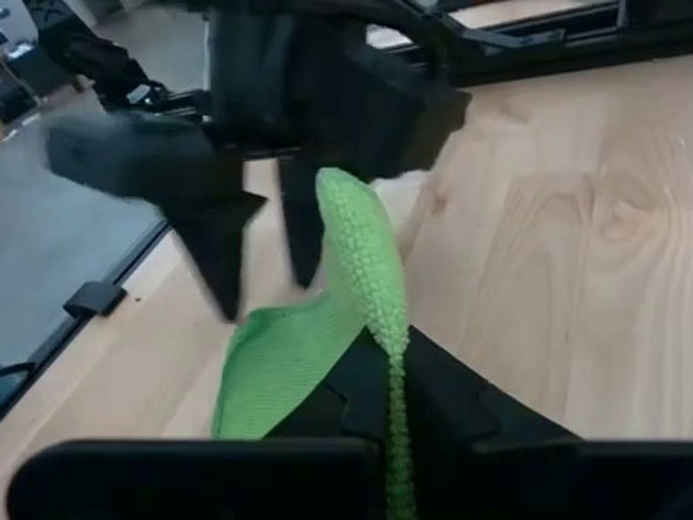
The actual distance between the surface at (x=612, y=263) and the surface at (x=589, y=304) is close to 1 in.
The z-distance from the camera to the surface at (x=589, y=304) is 8 in.
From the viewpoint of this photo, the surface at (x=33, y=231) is 108 in away.
